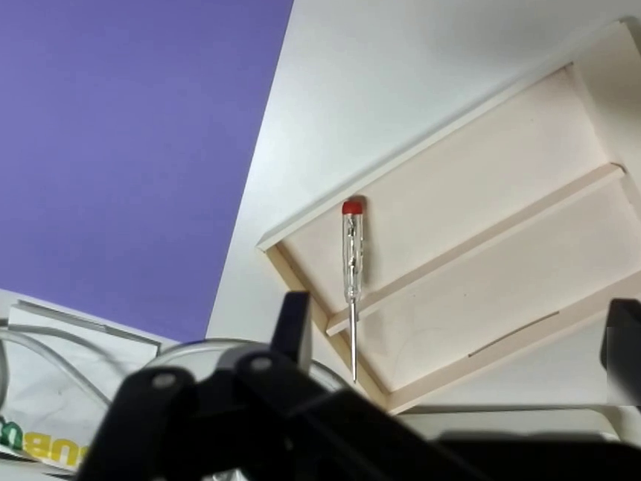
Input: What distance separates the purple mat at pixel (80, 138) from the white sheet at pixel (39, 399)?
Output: The real-world distance between the purple mat at pixel (80, 138) and the white sheet at pixel (39, 399) is approximately 24.6 centimeters.
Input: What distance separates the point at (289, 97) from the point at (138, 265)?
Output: The real-world distance between the point at (289, 97) and the point at (138, 265) is approximately 18.4 centimeters.
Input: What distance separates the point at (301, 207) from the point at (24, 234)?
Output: The real-world distance between the point at (301, 207) and the point at (24, 234) is approximately 22.5 centimeters.
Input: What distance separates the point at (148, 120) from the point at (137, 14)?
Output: The real-world distance between the point at (148, 120) and the point at (137, 14) is approximately 7.1 centimeters.
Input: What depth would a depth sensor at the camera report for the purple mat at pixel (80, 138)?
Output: The z-distance from the camera to the purple mat at pixel (80, 138) is 42.2 centimeters.
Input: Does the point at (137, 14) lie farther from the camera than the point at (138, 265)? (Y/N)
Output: N
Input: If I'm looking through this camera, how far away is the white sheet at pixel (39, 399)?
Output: The distance between the lens and the white sheet at pixel (39, 399) is 50.7 centimeters.
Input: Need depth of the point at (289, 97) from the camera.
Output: The point at (289, 97) is at a depth of 39.4 centimeters.
